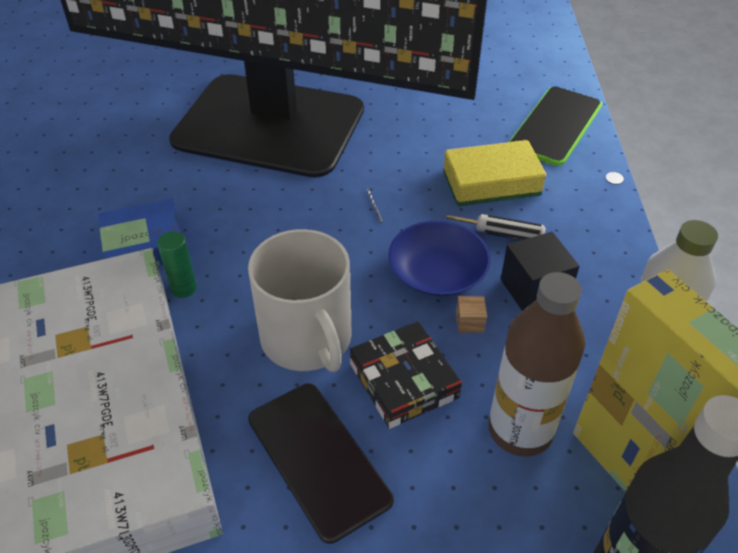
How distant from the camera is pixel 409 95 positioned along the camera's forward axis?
1040mm

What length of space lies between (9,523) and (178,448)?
13.2 centimetres

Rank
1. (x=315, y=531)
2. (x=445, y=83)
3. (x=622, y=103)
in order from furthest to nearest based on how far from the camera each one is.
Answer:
(x=622, y=103) → (x=445, y=83) → (x=315, y=531)

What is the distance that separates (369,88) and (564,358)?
1.965 ft

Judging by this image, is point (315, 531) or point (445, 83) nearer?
point (315, 531)

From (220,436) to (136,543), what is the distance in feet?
0.41

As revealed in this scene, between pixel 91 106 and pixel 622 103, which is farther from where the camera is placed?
pixel 622 103

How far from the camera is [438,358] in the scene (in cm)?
70.7

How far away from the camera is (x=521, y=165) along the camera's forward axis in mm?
888

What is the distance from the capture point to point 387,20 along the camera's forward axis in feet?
2.72

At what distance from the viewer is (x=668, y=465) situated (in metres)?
0.47

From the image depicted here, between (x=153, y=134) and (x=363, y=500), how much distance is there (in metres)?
0.58

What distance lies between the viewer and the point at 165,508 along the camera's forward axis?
0.58 m

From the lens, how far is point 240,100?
101.4 cm

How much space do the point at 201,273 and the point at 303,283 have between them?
0.406ft

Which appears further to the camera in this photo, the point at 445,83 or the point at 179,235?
the point at 445,83

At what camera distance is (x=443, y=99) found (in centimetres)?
103.4

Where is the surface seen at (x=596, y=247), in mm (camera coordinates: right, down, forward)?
(252, -32, 843)

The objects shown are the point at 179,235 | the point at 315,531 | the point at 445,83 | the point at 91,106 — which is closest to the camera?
the point at 315,531

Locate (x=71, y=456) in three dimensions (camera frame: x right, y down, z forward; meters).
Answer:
(-0.237, 0.144, 0.606)

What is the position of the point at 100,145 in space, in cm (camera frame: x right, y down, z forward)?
(-34.1, -16.7, 96.5)

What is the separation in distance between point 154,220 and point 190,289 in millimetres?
99

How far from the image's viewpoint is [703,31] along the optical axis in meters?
2.38
